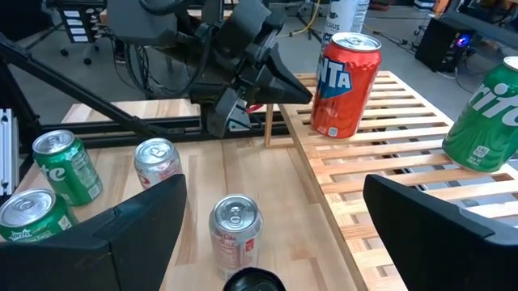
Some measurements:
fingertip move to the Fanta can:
right: 8.6 centimeters / up: 1.3 centimeters / forward: 20.6 centimeters
